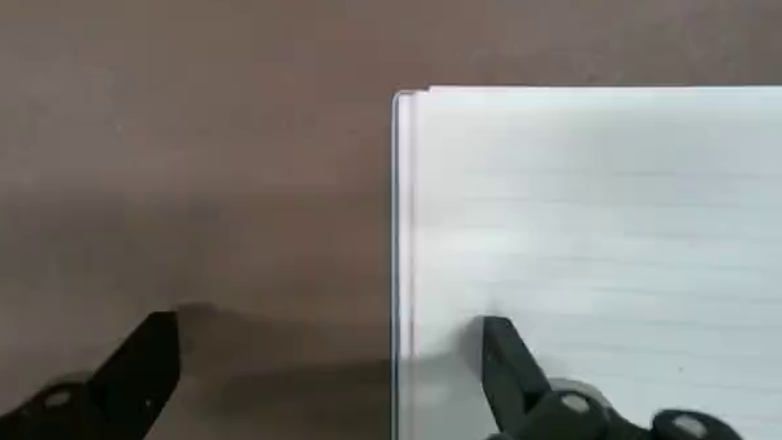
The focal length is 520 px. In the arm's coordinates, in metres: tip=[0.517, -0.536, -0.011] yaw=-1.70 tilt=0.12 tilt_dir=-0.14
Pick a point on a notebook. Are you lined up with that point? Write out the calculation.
Notebook: pixel (606, 219)
Spot straight below the gripper: (332, 321)
Error right in the picture ≈ 0.079 m
Error up in the picture ≈ 0.031 m
Picture right, in the arm's axes = (cos(yaw), sin(yaw)) = (cos(-1.70), sin(-1.70)) = (-0.129, -0.992)
Picture up, in the arm's axes = (-sin(yaw), cos(yaw)) = (0.992, -0.129)
Move = error right × picture right + error up × picture up = 0.079 × (-0.129, -0.992) + 0.031 × (0.992, -0.129) = (0.021, -0.082) m
Target = tip + move = (0.517, -0.536) + (0.021, -0.082) = (0.538, -0.618) m
Length of the move = √(0.021² + (-0.082)²) = 0.085 m
Lined up (within 0.02 m)? 0.085 ≥ 0.02, so no
